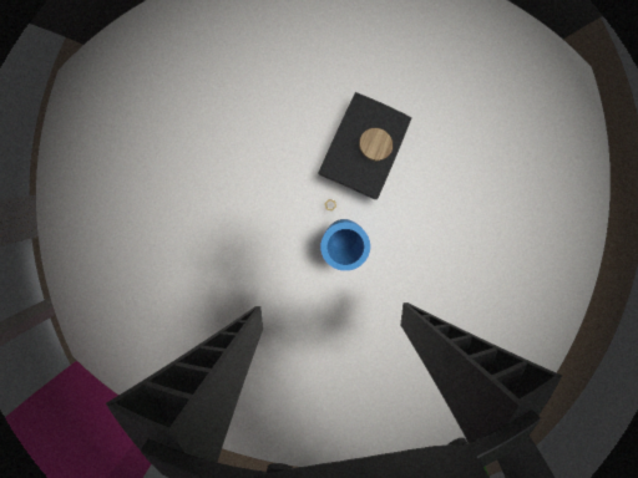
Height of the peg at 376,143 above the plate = 0.6 cm
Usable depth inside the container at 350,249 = 4.2 cm
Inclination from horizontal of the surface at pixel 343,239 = 0°
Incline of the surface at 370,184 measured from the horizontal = 0°
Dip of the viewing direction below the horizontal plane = 78°
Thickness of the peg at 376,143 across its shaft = 2.7 cm
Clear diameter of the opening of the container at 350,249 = 2.7 cm
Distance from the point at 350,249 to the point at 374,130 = 10.4 cm
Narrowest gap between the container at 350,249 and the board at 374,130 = 2.5 cm
